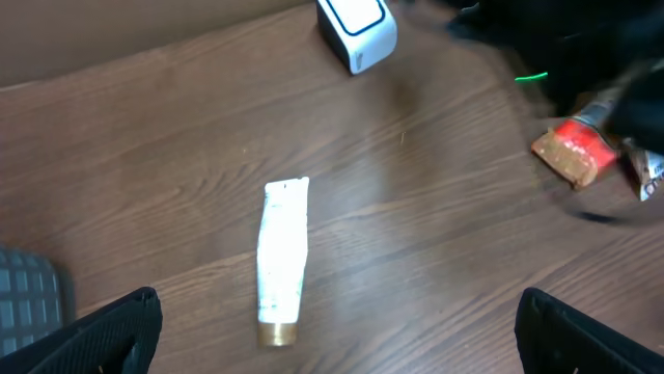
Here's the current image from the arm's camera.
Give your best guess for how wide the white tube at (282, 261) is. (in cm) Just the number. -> 6.5
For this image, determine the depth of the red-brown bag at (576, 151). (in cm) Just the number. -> 47.9
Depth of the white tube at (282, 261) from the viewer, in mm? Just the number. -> 437
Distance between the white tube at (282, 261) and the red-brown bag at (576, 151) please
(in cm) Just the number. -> 44.2
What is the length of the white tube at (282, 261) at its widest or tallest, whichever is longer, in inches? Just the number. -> 8.6
